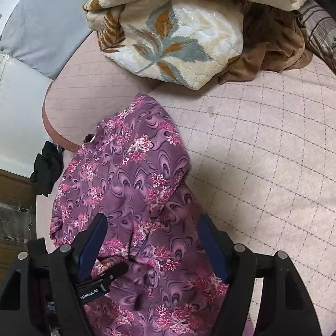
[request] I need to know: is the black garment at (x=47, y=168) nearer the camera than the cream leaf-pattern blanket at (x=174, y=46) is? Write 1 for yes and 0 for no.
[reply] 0
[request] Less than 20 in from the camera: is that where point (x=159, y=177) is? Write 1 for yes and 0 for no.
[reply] 1
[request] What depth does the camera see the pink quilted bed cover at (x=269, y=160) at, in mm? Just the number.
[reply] 170
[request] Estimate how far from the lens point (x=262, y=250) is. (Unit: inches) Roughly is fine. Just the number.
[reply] 6
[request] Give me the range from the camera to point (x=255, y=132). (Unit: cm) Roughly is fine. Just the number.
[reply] 19
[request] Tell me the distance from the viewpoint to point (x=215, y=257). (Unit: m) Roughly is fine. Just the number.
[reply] 0.08
